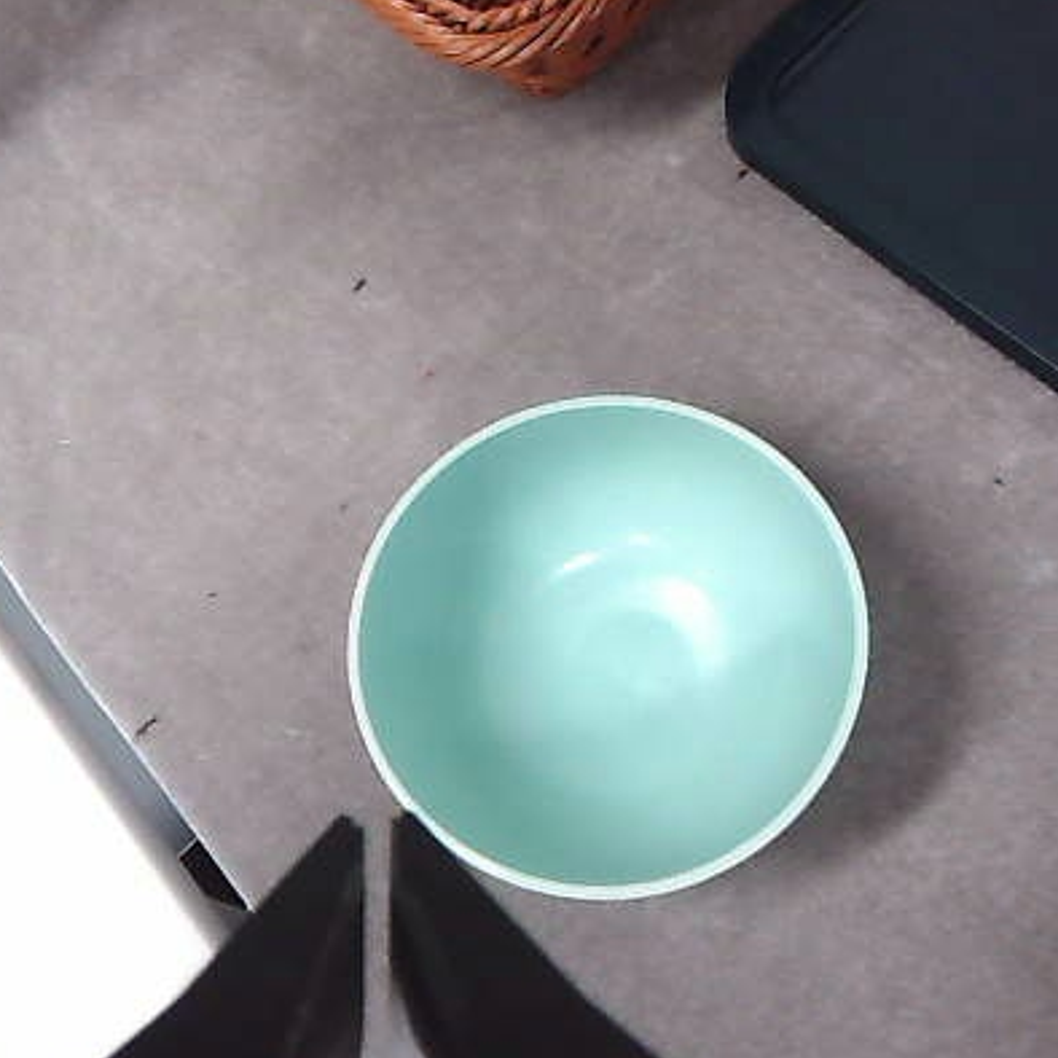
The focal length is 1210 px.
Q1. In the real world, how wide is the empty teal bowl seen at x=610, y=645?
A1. 11.6 cm

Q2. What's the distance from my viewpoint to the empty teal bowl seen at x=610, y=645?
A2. 32.8 cm

